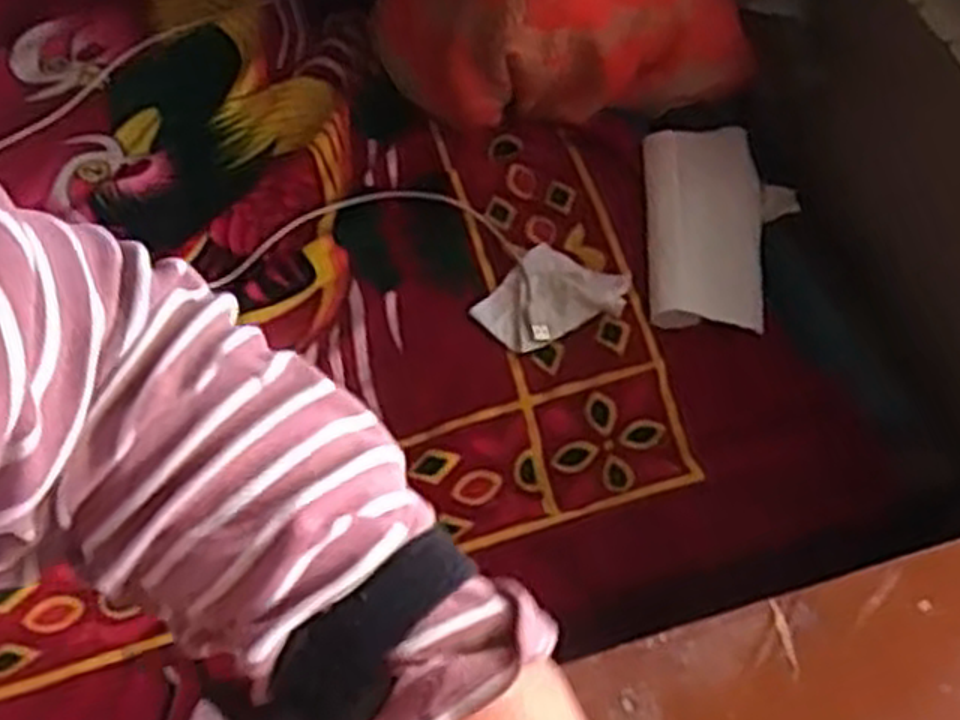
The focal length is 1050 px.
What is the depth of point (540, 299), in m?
0.774
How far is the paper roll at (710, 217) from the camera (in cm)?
83.2
